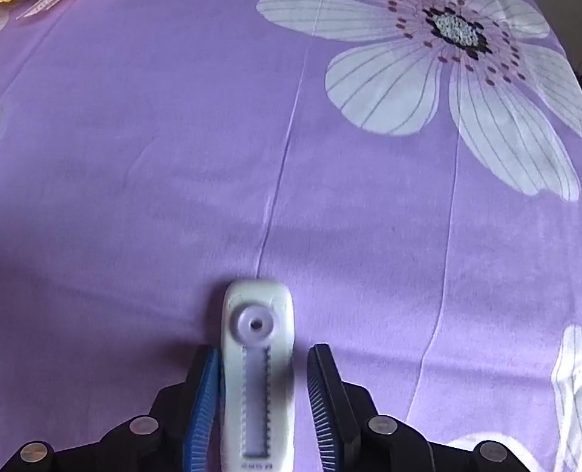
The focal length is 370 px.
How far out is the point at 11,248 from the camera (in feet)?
0.469

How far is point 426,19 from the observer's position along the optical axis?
0.216m

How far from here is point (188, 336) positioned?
0.433 ft

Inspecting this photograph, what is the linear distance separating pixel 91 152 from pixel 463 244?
7.13 inches

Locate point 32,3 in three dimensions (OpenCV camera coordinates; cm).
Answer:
(-23.4, -22.6, 23.6)

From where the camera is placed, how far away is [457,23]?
0.711 ft

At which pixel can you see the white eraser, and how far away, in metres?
(258, 390), 0.117 metres

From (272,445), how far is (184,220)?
94 mm

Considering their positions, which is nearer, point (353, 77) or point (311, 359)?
point (311, 359)

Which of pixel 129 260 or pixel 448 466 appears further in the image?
pixel 129 260

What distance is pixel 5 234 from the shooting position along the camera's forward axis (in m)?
0.146

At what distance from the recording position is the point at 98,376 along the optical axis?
0.124 metres

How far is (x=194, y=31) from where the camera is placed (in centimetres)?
20.2

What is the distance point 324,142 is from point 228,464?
0.459 ft

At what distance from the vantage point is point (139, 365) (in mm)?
126

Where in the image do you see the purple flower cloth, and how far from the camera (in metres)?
(207, 147), 0.166 metres

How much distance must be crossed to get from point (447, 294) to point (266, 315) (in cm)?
7.4

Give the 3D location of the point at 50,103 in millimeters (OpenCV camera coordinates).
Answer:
(-141, -82, 179)

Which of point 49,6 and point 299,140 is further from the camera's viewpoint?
point 49,6
